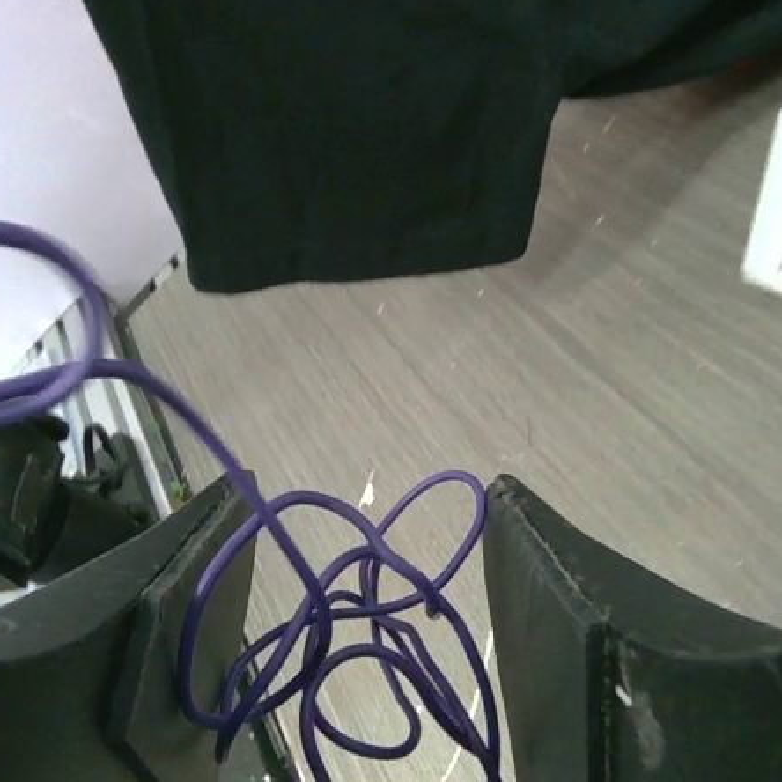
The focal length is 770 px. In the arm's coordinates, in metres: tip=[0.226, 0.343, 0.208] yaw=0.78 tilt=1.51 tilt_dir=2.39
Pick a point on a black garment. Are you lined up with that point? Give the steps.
Black garment: at (344, 88)
Where the gripper would land if lowered straight down: (654, 702)
Offset right in the image ≈ -0.023 m
Offset up in the image ≈ 0.182 m
Image right, in the arm's axes = (cos(yaw), sin(yaw)) = (cos(0.78), sin(0.78)) = (0.711, 0.703)
Image up, in the arm's axes = (-sin(yaw), cos(yaw)) = (-0.703, 0.711)
Move = offset right · image right + offset up · image up = -0.023 · (0.711, 0.703) + 0.182 · (-0.703, 0.711) = (-0.144, 0.113) m
New position = tip + move = (0.226, 0.343) + (-0.144, 0.113) = (0.082, 0.456) m
Length of the move = √((-0.144)² + 0.113²) = 0.183 m
Lined up (within 0.02 m)? 0.183 ≥ 0.02, so no
